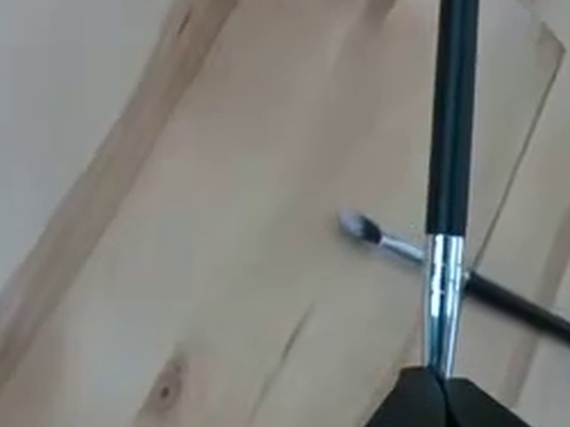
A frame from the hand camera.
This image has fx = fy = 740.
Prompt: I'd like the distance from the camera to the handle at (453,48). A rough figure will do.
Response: 12cm.

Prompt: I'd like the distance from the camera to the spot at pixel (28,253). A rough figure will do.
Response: 19cm.

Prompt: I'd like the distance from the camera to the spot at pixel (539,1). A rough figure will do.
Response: 30cm.

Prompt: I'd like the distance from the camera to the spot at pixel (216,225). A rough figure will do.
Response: 21cm.

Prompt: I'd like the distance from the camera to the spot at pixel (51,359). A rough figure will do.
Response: 19cm.

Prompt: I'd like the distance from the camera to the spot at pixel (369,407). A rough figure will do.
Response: 23cm.

